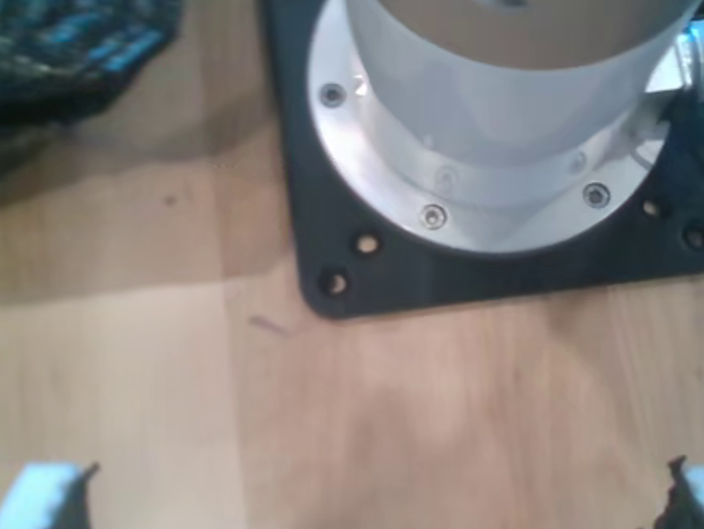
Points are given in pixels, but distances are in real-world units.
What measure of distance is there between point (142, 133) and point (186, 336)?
7.3cm

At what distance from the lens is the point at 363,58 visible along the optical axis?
0.277 metres

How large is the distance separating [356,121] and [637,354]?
120 millimetres

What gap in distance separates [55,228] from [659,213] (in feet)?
0.664

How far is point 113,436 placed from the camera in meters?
0.321

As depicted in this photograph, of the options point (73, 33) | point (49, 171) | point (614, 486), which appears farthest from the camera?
point (49, 171)

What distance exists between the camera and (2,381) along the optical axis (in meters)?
0.327

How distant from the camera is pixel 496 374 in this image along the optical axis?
32.0cm

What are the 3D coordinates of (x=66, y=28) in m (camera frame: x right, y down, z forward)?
(-0.071, -0.059, 0.249)

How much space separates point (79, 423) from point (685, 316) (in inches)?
7.85

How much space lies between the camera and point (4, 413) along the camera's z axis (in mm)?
325

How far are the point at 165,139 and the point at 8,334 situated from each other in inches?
3.24

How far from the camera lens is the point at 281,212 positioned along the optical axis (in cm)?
33.5

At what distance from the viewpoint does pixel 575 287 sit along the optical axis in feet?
1.054

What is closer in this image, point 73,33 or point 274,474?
point 73,33

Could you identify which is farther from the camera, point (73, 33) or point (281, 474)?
point (281, 474)

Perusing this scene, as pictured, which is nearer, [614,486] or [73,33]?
[73,33]

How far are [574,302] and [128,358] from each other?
14.8 centimetres

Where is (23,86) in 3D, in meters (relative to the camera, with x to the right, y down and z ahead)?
(-0.082, -0.044, 0.249)

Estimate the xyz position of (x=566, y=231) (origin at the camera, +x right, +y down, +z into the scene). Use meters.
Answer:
(0.068, -0.010, 0.310)

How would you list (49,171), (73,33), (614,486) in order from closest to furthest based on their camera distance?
(73,33) → (614,486) → (49,171)

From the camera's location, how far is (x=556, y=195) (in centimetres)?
28.2

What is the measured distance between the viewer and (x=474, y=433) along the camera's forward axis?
0.316 meters
